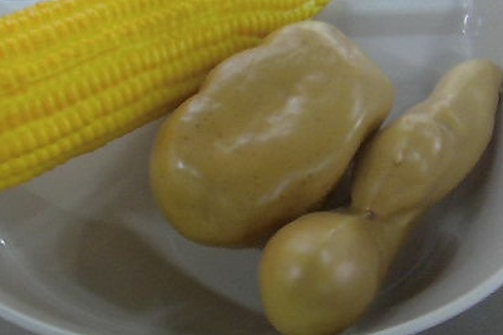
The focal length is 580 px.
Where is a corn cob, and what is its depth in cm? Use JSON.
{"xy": [28, 88], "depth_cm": 17.5}
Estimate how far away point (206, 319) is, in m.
0.198
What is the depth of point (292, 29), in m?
0.184
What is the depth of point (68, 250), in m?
0.206
